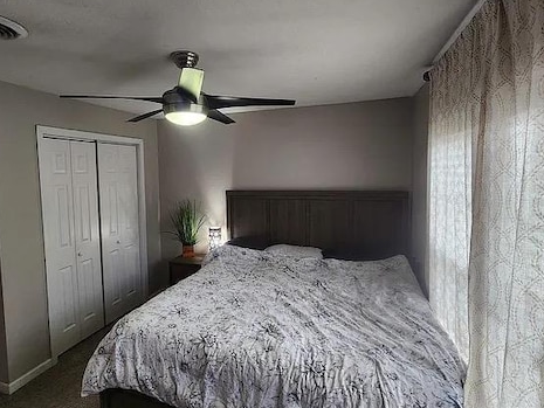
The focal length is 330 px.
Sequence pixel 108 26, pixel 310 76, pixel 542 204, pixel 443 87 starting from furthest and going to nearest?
pixel 310 76 → pixel 443 87 → pixel 108 26 → pixel 542 204

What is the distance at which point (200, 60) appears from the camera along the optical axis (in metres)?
2.02

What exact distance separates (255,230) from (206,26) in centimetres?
259

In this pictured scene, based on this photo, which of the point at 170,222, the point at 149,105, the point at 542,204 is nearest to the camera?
the point at 542,204

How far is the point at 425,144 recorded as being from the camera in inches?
110

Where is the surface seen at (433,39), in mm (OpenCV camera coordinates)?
(887, -916, 1852)

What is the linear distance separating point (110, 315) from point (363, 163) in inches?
128

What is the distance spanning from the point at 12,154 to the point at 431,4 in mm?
2950

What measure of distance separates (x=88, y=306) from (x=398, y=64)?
11.7 ft

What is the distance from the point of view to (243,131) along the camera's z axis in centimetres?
387

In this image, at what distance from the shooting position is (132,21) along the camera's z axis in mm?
1472

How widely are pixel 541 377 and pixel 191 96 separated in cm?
181

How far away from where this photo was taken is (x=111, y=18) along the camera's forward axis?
4.70 ft

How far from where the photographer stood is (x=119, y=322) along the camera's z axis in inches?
80.9

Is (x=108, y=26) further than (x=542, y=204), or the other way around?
(x=108, y=26)

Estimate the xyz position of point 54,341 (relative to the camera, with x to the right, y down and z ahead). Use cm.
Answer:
(-197, 124, 290)

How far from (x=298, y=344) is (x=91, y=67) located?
84.5 inches

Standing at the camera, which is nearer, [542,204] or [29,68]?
[542,204]

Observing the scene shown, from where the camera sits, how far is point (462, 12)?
153 centimetres

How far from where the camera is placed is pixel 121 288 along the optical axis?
12.4 ft

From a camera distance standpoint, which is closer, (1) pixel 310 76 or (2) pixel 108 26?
(2) pixel 108 26

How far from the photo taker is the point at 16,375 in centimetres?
255

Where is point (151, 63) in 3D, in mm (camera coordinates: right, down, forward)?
(-778, -905, 2041)
